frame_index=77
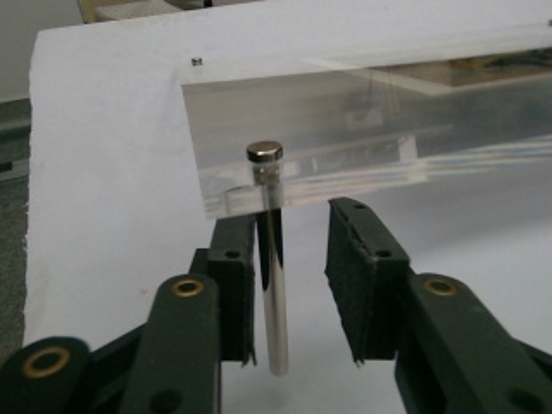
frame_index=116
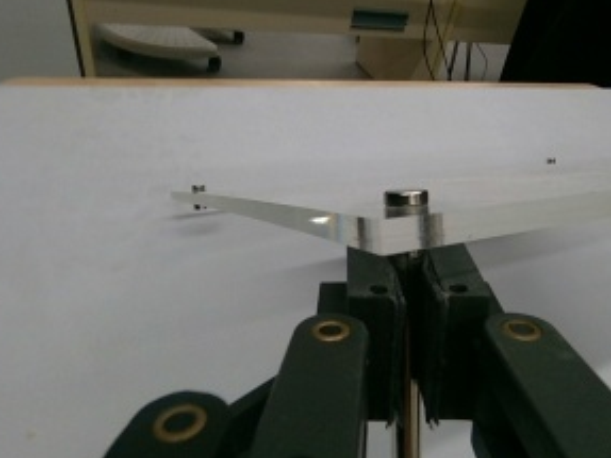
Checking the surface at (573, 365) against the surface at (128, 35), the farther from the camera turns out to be the surface at (128, 35).
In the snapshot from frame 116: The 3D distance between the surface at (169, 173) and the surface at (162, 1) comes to 115 centimetres.
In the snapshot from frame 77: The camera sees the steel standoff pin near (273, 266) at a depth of 10 centimetres.
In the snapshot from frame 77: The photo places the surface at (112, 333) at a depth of 14 centimetres.
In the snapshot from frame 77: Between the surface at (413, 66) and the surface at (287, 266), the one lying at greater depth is the surface at (413, 66).
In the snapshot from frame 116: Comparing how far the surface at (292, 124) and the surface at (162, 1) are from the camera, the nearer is the surface at (292, 124).
